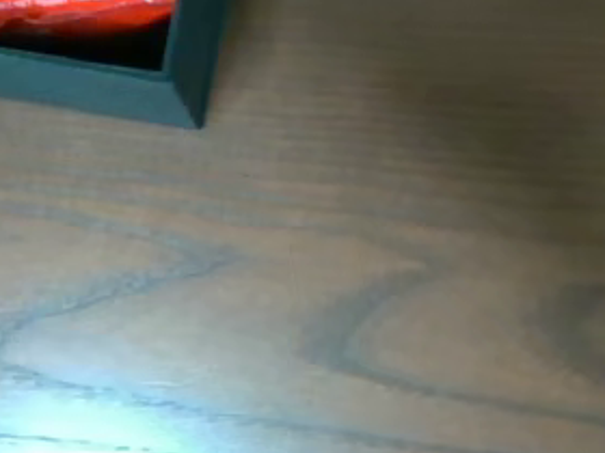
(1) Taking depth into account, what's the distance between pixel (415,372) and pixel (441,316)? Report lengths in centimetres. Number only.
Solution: 2.5
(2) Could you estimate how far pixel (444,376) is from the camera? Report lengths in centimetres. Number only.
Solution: 29.0
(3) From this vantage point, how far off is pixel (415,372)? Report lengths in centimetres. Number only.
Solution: 29.0
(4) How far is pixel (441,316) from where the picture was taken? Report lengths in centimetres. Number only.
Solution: 29.2
